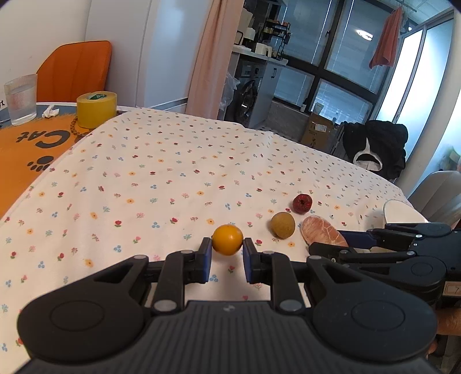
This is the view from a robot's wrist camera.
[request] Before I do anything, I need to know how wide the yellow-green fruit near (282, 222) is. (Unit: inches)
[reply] roughly 1.0 inches
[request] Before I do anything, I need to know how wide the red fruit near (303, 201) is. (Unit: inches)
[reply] roughly 0.9 inches
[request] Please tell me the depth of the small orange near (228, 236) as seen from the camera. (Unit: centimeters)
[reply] It's roughly 15.3 centimeters from the lens.
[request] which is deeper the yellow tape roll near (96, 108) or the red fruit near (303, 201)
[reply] The farther one is the yellow tape roll.
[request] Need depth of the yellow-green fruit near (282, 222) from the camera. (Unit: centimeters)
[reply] The camera is 21.0 centimeters from the yellow-green fruit near (282, 222).
